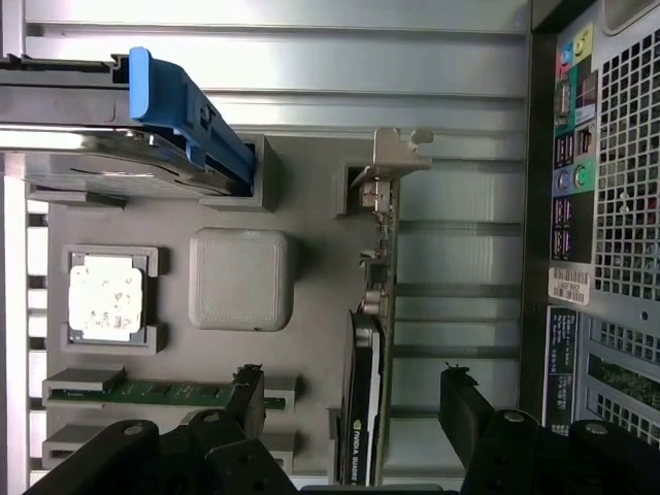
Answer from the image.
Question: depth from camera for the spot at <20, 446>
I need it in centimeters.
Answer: 26.5

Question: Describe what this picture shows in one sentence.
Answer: A black robot gripper is above a grey fixture holding computer parts, including a processor, a green memory stick, a graphics card and a drive in a blue-fronted caddy, with an open-looking computer case to the right.

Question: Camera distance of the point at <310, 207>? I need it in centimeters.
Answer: 25.3

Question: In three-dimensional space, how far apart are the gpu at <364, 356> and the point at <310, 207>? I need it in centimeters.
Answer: 10.8

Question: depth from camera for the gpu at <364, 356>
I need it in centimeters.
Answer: 17.8

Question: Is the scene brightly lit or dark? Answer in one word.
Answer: Bright

